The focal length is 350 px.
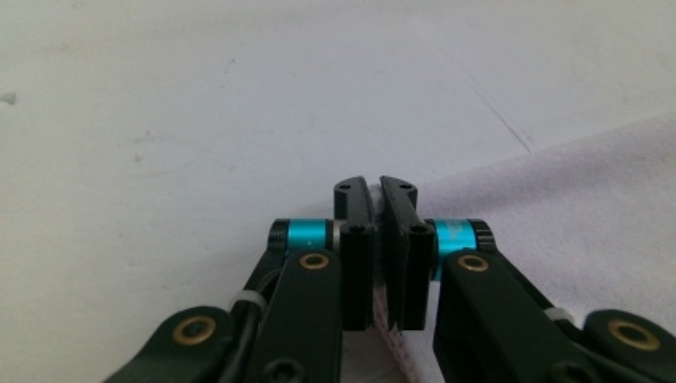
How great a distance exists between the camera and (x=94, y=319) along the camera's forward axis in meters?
0.091

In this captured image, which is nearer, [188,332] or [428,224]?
[188,332]

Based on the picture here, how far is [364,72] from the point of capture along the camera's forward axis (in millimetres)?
163

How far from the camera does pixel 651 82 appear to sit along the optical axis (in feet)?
0.630

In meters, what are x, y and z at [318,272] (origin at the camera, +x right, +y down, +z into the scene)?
(-0.004, 0.016, 0.067)

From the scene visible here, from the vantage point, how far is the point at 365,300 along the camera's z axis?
0.079m

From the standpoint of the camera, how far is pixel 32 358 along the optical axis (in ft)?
0.276

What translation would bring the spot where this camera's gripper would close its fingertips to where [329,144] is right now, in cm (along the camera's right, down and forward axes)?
(-1.4, -2.5, 2.3)

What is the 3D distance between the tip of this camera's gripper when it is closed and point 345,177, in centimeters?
2.0

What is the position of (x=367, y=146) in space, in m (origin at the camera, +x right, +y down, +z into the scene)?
(0.012, -0.018, 0.137)

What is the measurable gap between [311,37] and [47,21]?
120 mm

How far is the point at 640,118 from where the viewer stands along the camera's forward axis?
17.1 cm

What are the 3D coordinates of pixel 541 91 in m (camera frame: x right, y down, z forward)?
(0.103, -0.050, 0.172)

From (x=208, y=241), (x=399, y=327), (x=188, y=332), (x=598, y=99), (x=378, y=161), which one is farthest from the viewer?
(x=598, y=99)

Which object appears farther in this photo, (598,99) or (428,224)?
(598,99)

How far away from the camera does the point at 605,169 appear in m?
0.137

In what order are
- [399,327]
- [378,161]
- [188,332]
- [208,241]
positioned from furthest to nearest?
[378,161] > [208,241] > [399,327] > [188,332]

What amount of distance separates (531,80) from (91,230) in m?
0.201

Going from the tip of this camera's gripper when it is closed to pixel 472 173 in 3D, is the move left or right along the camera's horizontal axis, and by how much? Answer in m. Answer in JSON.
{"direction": "right", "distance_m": 0.038}

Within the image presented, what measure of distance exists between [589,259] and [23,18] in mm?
244

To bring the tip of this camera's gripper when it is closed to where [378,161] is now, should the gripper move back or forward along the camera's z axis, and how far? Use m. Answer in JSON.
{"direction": "forward", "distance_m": 0.021}

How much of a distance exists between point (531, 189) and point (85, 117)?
166 mm

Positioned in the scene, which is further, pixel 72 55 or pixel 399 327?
pixel 72 55

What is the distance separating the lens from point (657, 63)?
20.5 cm

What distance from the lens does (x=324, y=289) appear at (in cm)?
6.2

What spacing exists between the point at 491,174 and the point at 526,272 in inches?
1.50

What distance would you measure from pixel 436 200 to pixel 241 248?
0.210 feet
